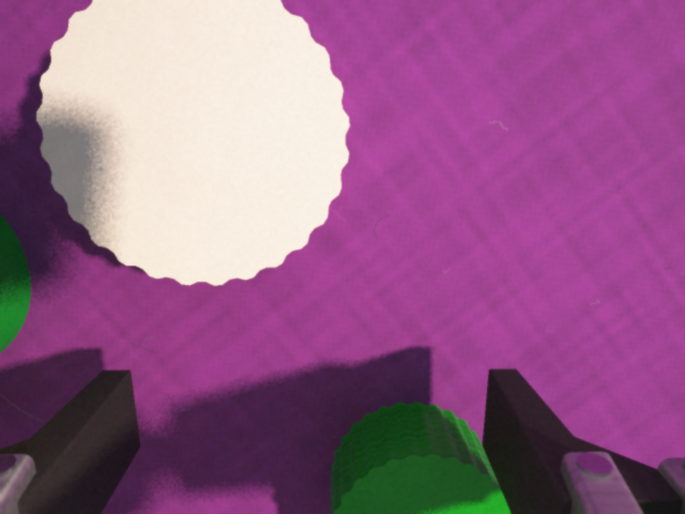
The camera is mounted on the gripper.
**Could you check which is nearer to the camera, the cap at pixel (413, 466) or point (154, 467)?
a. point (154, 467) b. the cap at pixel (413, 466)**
b.

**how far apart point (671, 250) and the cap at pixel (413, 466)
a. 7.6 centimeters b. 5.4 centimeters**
a.

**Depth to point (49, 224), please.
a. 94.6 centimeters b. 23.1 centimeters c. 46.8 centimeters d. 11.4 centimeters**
d.

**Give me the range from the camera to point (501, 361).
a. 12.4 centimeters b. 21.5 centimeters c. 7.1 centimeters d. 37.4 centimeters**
a.

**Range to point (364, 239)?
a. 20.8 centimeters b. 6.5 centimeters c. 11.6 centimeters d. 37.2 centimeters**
c.

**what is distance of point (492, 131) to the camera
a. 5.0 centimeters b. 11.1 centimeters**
b.

